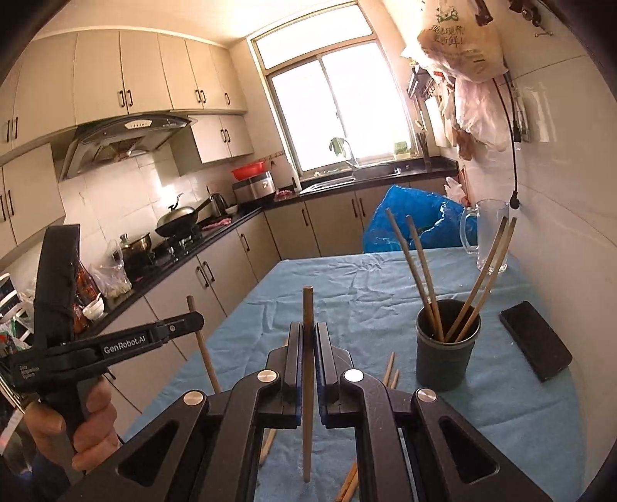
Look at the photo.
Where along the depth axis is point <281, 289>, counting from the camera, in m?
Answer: 0.627 m.
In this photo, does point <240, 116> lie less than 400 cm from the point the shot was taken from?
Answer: Yes.
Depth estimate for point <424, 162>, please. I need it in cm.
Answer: 160.6 cm.
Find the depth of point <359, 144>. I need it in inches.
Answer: 73.7 in.
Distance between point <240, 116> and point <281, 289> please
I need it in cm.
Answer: 209.5 cm.
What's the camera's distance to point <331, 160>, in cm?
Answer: 205.9 cm.
